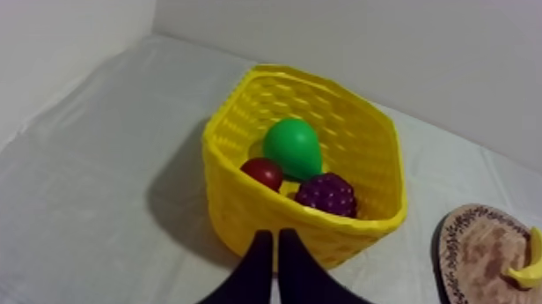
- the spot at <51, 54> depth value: 42 centimetres.
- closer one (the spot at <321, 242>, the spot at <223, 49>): The spot at <321, 242>.
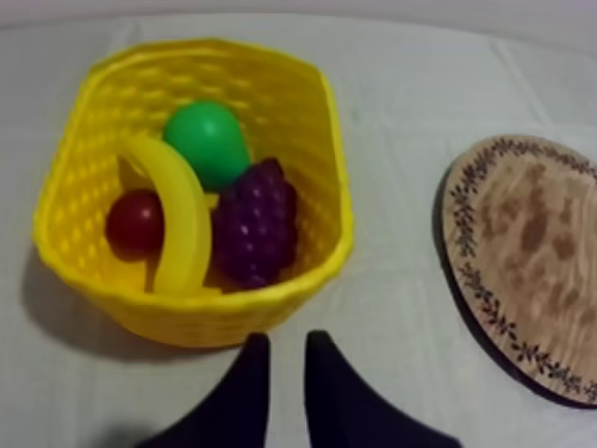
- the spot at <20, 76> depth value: 50 centimetres.
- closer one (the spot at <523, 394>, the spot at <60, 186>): The spot at <60, 186>.
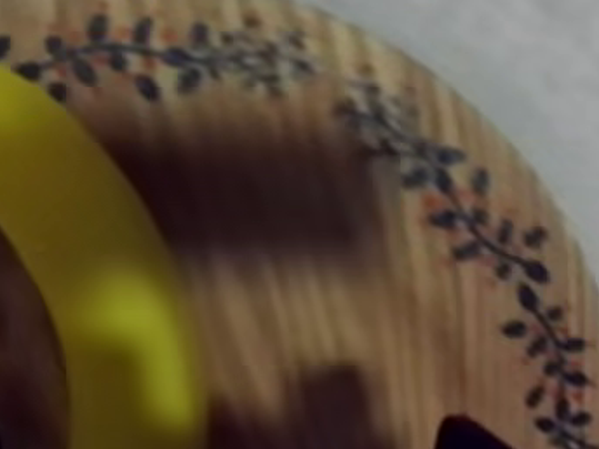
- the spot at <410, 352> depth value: 19 centimetres.
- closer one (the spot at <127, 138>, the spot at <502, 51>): The spot at <127, 138>.
